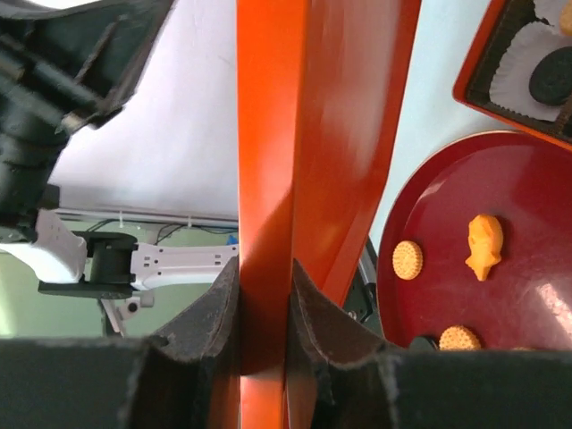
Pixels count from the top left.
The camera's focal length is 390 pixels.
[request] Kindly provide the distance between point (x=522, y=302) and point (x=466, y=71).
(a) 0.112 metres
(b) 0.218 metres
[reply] b
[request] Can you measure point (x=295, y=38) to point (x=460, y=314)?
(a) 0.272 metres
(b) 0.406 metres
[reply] b
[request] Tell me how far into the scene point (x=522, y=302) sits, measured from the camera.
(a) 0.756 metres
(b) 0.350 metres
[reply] b
